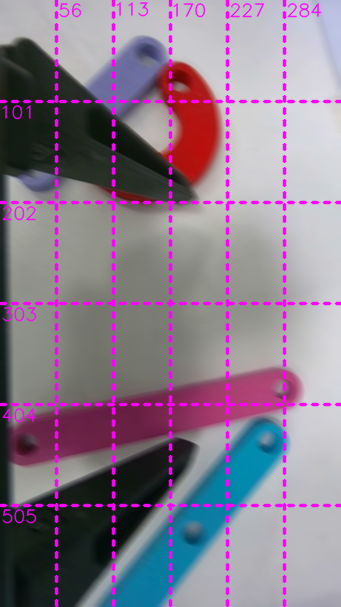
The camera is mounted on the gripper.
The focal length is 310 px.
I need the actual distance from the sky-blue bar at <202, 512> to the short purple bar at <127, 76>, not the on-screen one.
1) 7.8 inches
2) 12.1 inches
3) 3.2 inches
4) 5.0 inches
1
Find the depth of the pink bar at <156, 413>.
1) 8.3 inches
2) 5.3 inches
2
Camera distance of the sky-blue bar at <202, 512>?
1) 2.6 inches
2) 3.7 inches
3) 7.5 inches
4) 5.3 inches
4
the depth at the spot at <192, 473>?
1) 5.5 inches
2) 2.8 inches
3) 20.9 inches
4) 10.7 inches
1
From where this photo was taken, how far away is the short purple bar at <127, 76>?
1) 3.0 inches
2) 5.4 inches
2
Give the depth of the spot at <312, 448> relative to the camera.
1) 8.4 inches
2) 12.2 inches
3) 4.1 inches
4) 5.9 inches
4
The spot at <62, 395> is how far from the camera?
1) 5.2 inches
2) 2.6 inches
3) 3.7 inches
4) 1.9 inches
1
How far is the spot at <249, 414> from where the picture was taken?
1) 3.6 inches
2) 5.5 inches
2
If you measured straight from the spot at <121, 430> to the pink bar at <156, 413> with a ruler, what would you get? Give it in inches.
0.6 inches
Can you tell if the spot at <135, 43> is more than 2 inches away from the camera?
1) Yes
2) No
1
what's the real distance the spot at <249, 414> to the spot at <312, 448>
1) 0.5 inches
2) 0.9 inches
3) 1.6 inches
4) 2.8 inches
3
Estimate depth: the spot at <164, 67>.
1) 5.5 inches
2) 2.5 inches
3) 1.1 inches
1
